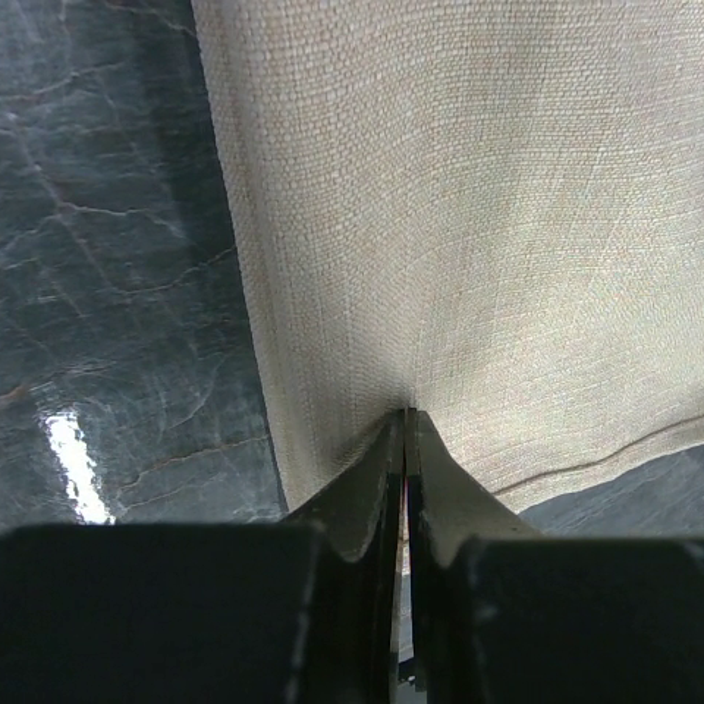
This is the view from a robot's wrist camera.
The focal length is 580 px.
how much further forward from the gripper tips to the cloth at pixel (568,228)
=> Around 2.8 cm to go.
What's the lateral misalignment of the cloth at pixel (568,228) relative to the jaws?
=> 3.8 cm right, approximately.
